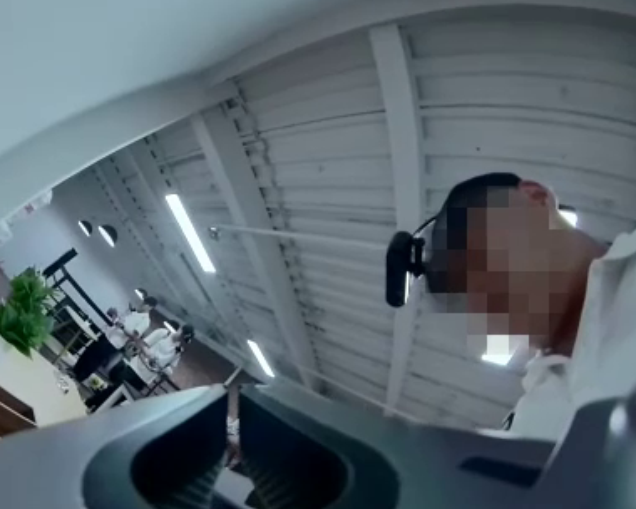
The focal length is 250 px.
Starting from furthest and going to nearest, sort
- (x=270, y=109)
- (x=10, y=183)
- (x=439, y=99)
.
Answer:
1. (x=270, y=109)
2. (x=439, y=99)
3. (x=10, y=183)

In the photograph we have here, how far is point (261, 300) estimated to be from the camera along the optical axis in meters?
3.85

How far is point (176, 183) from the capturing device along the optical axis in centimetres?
322.2

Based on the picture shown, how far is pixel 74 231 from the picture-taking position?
10.151 ft

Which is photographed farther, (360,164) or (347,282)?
(347,282)

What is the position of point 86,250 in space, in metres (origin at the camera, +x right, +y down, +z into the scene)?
(-4.105, -0.112, 3.290)

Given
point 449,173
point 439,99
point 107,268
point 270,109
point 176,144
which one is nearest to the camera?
point 439,99

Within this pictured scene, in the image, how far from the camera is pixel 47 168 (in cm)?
79.0

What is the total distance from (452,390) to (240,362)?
11.036ft

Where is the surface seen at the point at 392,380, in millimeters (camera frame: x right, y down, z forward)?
(1026, 1606, 3162)

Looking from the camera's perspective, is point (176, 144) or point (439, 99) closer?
point (439, 99)

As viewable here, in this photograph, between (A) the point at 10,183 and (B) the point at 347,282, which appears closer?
(A) the point at 10,183

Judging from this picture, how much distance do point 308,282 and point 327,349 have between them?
1459 millimetres

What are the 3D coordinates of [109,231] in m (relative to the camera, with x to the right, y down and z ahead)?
(-3.713, -0.457, 3.532)

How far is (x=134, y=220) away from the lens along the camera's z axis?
377.5cm

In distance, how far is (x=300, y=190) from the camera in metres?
2.34

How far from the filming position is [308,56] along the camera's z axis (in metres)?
1.51

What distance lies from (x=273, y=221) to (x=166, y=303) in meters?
3.08

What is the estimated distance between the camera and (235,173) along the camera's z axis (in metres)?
2.23

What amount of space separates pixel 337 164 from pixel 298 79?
2.311ft

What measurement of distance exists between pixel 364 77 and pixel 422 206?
90.7cm

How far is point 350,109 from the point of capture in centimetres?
166.4

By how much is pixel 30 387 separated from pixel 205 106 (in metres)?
2.04
